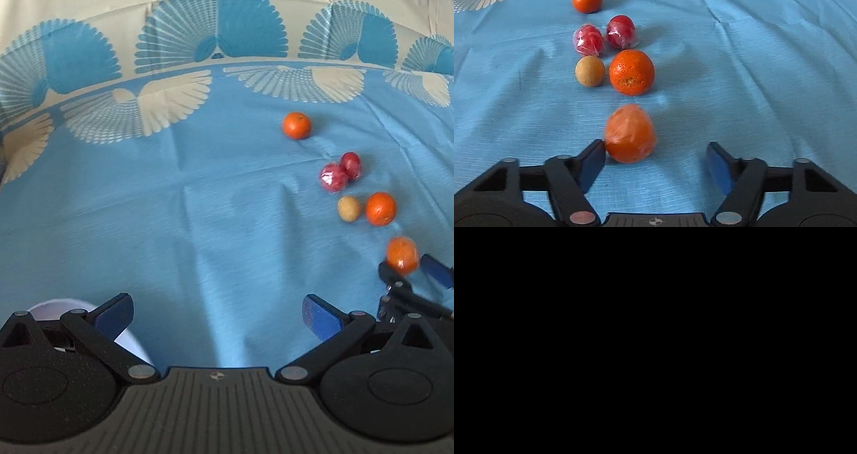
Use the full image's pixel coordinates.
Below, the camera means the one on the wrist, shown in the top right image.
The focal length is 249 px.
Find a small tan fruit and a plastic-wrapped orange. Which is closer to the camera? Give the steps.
Small tan fruit: at (590, 70), depth ~ 20.1 cm
Plastic-wrapped orange: at (630, 133), depth ~ 14.7 cm
Comparison: 14.7 < 20.1
Answer: plastic-wrapped orange
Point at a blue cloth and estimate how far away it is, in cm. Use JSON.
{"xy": [758, 81], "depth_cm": 22.2}
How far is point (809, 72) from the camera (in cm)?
23.2
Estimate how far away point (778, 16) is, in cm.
31.1
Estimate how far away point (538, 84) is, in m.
0.206
